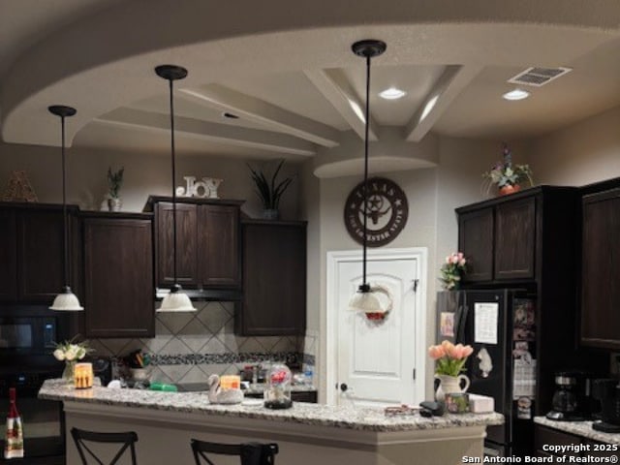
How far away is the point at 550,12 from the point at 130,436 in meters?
2.65

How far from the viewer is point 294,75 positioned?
3484mm

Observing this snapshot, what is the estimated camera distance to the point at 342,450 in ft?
8.73

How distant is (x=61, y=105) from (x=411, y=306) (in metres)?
3.17

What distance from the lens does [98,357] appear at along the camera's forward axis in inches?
202

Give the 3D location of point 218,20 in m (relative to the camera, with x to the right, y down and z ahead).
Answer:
(-0.37, -0.85, 2.26)

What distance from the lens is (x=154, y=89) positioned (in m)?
2.86

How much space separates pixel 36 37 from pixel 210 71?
99cm

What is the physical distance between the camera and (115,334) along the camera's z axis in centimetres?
489

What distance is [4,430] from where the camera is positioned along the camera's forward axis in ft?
13.9

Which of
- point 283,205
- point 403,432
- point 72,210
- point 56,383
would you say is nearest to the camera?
point 403,432

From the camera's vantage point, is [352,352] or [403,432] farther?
[352,352]

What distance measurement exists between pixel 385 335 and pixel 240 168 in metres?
2.23

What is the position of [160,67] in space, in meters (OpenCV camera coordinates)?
(-0.68, -0.75, 2.55)

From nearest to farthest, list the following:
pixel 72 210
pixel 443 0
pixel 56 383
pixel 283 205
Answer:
pixel 443 0, pixel 56 383, pixel 72 210, pixel 283 205

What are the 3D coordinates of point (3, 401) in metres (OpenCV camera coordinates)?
(-2.33, 1.29, 4.26)

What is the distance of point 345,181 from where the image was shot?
17.1ft

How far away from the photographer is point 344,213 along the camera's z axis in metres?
5.21

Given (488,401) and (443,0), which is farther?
(488,401)

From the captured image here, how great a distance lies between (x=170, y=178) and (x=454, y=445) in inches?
148

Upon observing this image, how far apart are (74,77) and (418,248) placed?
3.12 m

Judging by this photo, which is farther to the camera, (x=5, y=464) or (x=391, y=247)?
(x=391, y=247)

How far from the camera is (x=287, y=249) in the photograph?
5.48m
